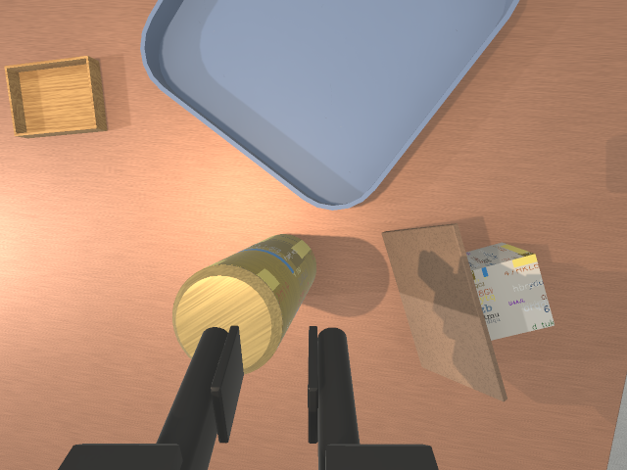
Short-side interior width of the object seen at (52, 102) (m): 0.05 metres
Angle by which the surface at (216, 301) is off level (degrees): 0 deg
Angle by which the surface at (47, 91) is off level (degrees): 0 deg
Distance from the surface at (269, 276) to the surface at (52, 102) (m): 0.27 metres
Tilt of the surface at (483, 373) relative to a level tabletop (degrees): 58 deg
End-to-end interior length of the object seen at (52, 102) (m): 0.07 metres
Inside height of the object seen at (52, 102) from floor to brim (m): 0.01 metres
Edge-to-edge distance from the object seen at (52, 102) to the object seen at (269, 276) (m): 0.16 metres
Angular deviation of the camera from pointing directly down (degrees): 10 deg
